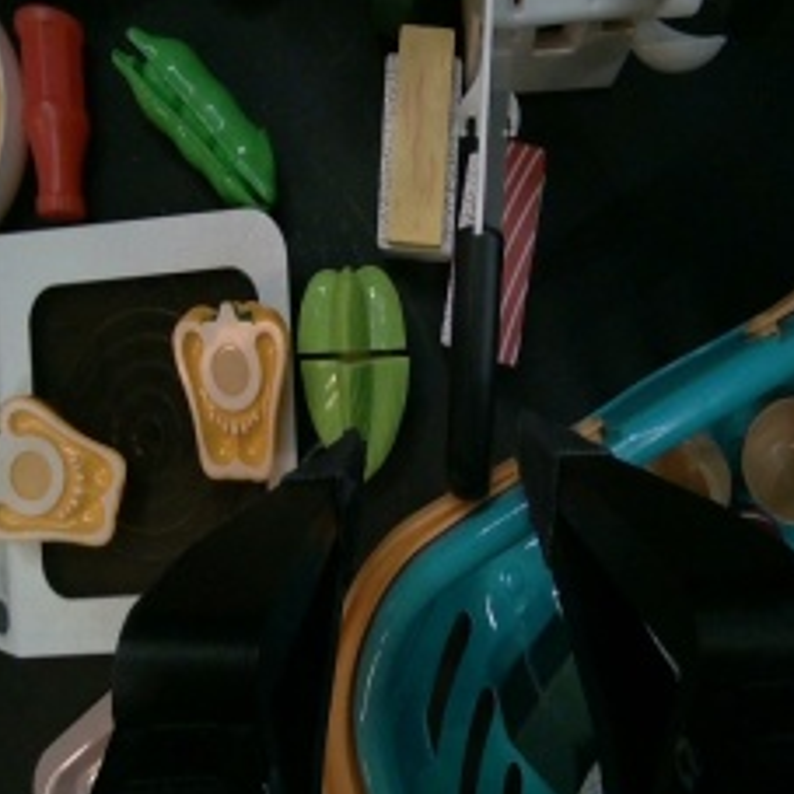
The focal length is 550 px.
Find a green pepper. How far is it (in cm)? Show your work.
Position in the image: (362, 341)
Opposite edges: (301, 378), (409, 366)
Span in the image = √((409 − 301)² + (378 − 366)²) = 109 px
Actual span ≈ 5.2 cm
Distance = focal length × actual span / span in the image = 550 × 5.2 / 109 = 26.2 cm
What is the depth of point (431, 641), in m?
0.230
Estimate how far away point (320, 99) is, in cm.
29.2
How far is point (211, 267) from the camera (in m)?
0.263
